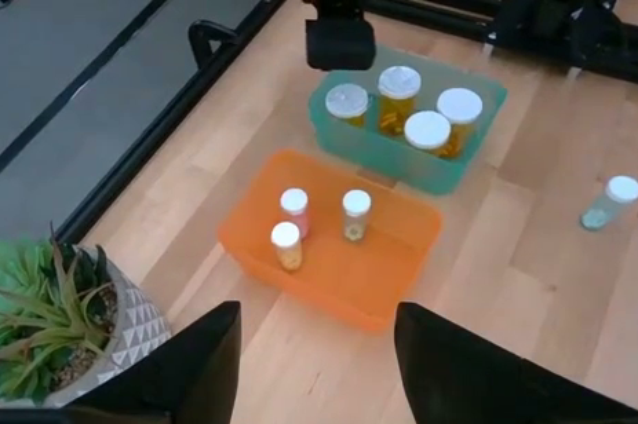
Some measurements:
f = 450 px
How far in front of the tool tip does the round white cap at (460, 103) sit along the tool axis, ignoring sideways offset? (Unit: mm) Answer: 396 mm
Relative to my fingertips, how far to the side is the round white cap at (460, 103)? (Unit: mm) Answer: 182 mm right
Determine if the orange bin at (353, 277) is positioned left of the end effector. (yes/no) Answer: No
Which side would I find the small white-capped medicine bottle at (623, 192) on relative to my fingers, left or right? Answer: Right
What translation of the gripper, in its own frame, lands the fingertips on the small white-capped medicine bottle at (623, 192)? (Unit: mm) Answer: 308 mm right, 31 mm down, 305 mm forward
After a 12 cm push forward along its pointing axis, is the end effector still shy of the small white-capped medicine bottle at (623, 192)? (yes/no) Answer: Yes
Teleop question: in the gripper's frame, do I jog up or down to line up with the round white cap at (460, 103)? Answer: Up
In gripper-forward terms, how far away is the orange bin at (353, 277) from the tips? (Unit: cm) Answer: 33.1 cm
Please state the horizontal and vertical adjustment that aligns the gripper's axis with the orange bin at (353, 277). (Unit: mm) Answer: 68 mm right, 128 mm down
